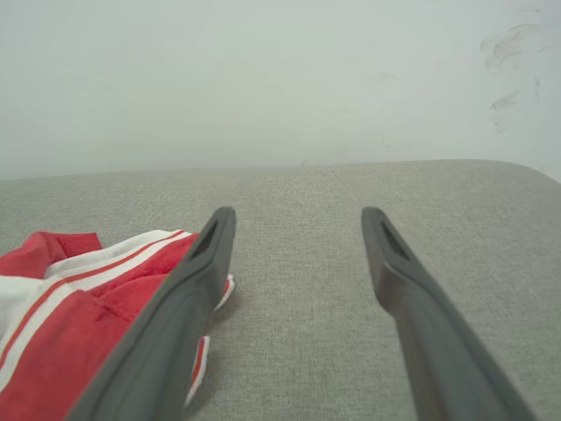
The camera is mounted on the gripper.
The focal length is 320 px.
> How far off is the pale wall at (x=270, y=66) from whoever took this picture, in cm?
51.4 cm
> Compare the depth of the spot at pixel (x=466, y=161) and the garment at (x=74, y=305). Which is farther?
The spot at pixel (x=466, y=161)
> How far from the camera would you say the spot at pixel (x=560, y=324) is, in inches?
8.2 in
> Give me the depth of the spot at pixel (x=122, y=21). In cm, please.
48.7 cm
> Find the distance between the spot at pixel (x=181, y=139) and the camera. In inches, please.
23.6 in
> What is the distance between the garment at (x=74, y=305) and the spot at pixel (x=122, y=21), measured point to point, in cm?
50.1 cm
